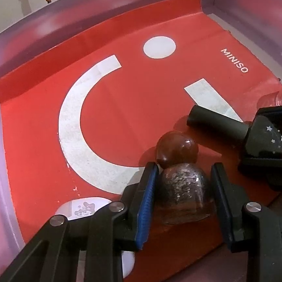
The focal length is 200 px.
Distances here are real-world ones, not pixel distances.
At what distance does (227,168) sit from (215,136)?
0.025 metres

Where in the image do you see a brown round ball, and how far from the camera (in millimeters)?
[176, 149], 112 millimeters

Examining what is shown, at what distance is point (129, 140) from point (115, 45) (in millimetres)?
106

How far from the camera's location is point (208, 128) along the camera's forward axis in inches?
5.06

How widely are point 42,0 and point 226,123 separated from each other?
115.7 cm

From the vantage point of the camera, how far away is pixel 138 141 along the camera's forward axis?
0.472 feet

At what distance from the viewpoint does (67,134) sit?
0.154m

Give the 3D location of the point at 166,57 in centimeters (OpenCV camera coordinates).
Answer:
(2.2, -7.7, 17.5)

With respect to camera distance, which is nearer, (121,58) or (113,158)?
(113,158)

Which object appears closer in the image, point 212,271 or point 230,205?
point 230,205

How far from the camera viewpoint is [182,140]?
0.377 feet

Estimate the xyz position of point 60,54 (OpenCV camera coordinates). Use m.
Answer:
(-0.083, -0.079, 0.173)

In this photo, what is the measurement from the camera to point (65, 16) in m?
0.154

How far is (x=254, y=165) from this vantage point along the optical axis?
0.337 feet

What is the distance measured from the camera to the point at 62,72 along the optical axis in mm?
182

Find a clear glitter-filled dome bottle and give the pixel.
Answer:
(185, 193)

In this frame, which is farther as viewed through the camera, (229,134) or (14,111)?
(14,111)

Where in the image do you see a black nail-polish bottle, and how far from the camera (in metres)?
(267, 139), 0.108 metres

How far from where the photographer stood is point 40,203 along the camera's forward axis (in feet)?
0.434

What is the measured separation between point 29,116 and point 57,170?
64mm
